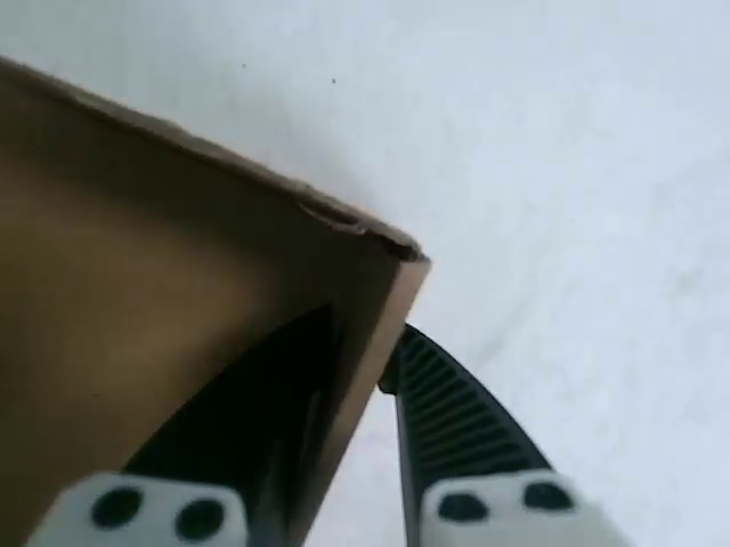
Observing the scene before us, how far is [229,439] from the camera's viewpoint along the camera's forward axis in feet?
0.294

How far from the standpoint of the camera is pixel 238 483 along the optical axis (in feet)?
0.268

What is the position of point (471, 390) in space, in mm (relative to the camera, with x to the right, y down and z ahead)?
(19, 24, 106)

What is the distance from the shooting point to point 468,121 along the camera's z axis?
147mm

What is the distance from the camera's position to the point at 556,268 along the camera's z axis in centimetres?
15.2

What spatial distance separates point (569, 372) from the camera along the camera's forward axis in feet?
0.509

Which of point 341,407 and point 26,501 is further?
point 26,501

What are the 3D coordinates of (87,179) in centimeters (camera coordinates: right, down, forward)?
(-7.4, -2.4, 13.2)

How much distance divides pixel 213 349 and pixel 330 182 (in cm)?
5.7

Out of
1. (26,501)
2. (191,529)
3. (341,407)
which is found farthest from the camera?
(26,501)

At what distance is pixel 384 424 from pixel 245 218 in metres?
0.073

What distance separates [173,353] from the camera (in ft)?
0.463

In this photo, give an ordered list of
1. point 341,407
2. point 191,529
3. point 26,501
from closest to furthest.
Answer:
point 191,529 → point 341,407 → point 26,501

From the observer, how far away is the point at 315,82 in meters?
0.144

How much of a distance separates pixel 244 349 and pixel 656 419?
0.409 feet

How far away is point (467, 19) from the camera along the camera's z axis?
0.144 metres

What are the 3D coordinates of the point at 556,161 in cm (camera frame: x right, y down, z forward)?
(5.2, -3.2, 14.8)

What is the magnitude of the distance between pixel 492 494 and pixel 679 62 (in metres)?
0.133

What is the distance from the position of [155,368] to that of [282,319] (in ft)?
0.121

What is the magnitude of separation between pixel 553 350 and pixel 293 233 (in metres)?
0.084

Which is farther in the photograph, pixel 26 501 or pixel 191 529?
pixel 26 501

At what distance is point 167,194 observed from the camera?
0.134 meters
